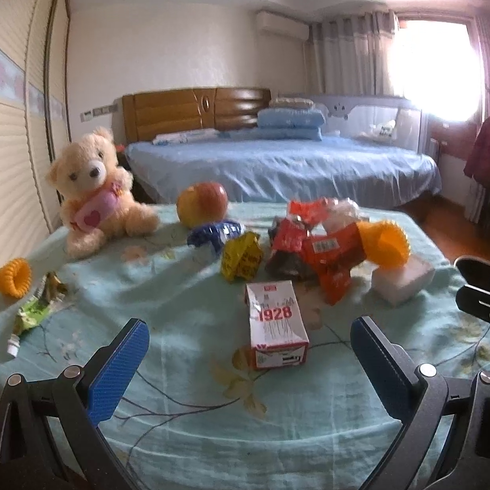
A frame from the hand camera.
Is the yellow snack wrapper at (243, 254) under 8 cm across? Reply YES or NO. YES
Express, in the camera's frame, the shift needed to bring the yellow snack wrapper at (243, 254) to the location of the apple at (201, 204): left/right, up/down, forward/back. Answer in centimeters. left: 7.3 cm; up: 8.1 cm; forward: 10.9 cm
